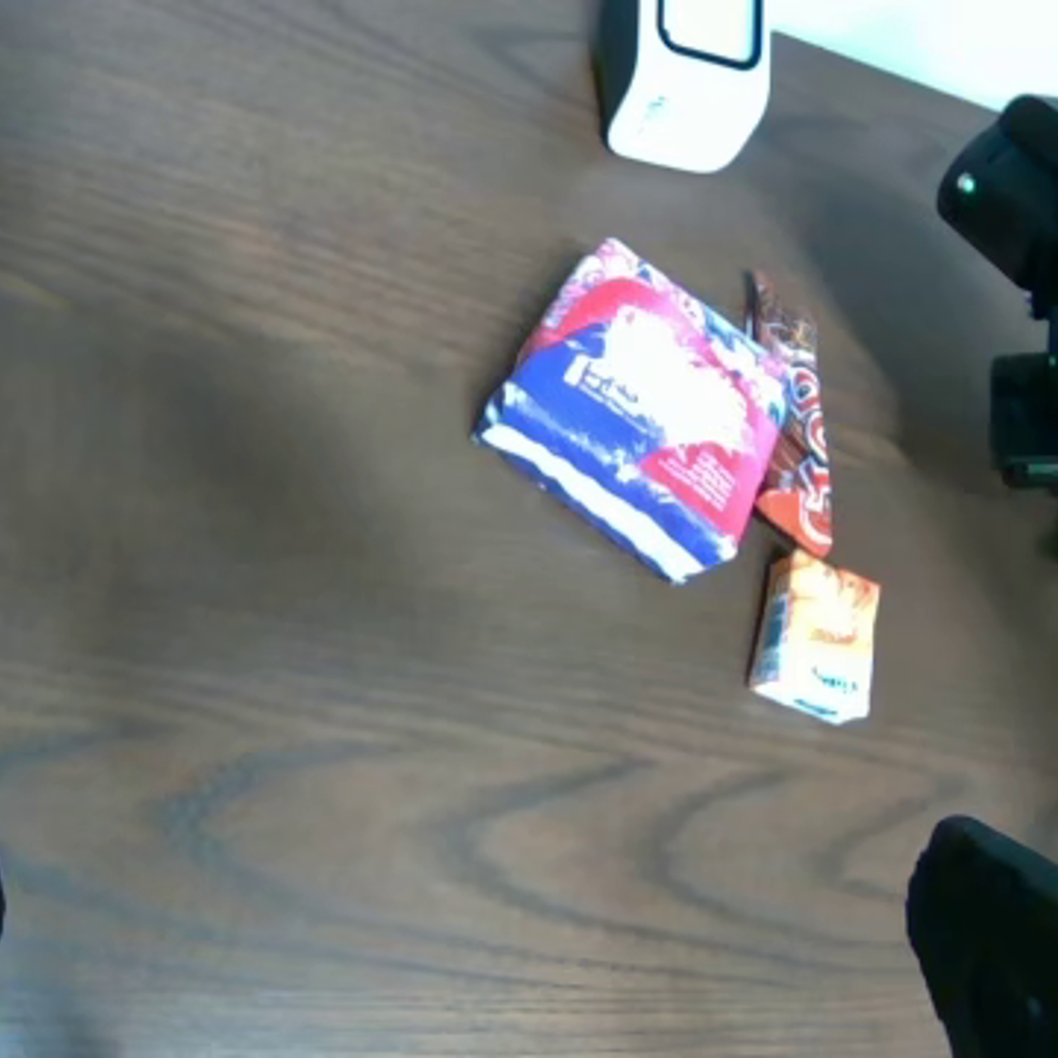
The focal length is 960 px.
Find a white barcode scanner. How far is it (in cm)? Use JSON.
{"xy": [686, 48], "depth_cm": 52.4}
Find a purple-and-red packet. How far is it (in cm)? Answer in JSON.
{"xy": [639, 401], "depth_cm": 46.4}
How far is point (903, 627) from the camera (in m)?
0.537
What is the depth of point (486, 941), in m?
0.396
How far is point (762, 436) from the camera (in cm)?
49.3
